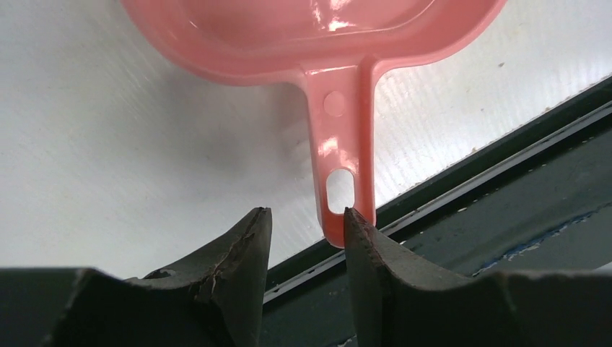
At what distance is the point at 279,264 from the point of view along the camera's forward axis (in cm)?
20.1

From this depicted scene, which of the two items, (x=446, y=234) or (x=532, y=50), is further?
(x=446, y=234)

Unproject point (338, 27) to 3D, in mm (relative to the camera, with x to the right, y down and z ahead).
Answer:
(9, -66, 136)

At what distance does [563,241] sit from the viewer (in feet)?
0.771

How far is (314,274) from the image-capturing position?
21.2 centimetres

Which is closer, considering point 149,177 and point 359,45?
point 359,45

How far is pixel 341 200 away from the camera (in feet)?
0.606

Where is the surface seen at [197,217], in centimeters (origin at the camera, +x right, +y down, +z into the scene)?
(-6.6, 2.1, 17.3)

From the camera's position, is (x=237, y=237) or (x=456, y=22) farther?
(x=456, y=22)

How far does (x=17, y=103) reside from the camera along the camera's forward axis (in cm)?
13.1

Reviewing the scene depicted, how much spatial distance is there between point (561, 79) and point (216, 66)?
178mm

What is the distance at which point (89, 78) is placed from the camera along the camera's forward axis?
13.2cm

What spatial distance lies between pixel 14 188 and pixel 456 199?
0.802 feet

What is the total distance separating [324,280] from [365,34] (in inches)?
6.10

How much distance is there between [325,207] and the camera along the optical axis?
0.142 m

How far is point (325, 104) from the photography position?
12.3 centimetres

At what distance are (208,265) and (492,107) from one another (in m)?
0.165
